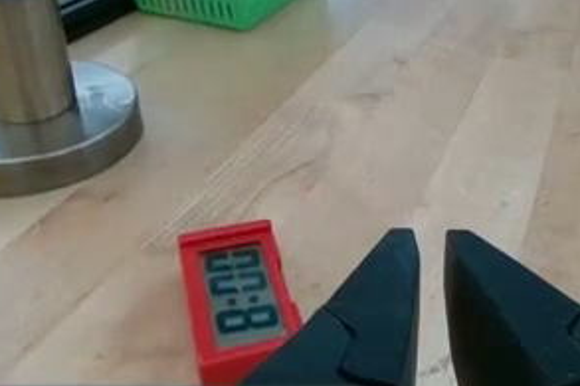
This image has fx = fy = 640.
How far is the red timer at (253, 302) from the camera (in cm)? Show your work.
True size: about 3.2 cm
Opposite edges: (190, 313), (290, 296)
Apparent size = sqrt((290 - 190)^2 + (313 - 296)^2) = 101 px
Distance from the camera = focal length * true size / apparent size = 640 * 3.2 / 101 = 20.3 cm
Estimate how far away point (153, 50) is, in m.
0.401
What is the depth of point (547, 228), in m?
0.268
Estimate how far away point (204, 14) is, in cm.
42.6
